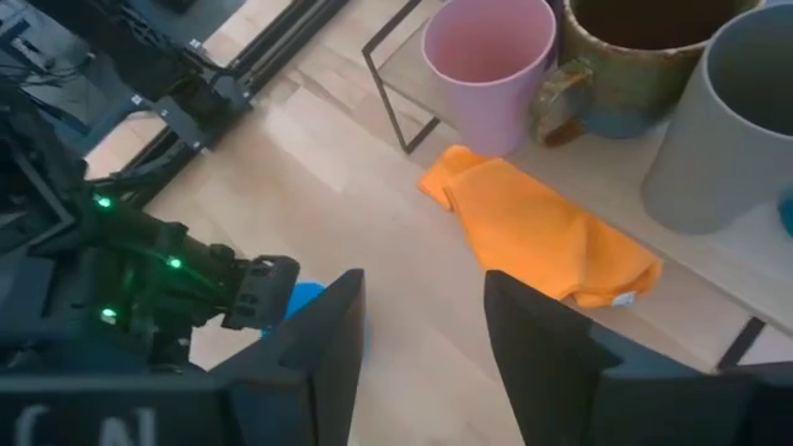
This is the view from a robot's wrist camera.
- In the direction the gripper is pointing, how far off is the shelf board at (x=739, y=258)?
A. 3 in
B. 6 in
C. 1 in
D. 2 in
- B. 6 in
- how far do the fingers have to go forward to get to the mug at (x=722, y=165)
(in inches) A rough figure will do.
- 4 in
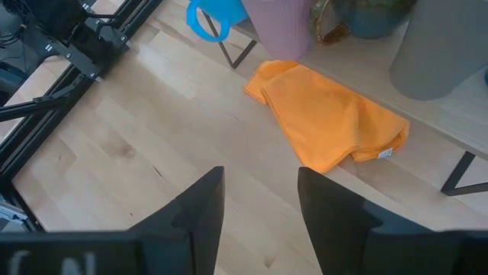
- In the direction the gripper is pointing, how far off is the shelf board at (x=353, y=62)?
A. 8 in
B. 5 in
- A. 8 in
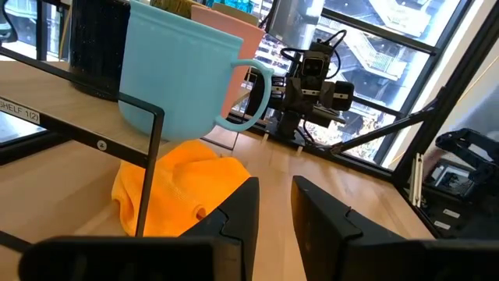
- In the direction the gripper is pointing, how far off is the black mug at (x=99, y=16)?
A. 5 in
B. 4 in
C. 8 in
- A. 5 in
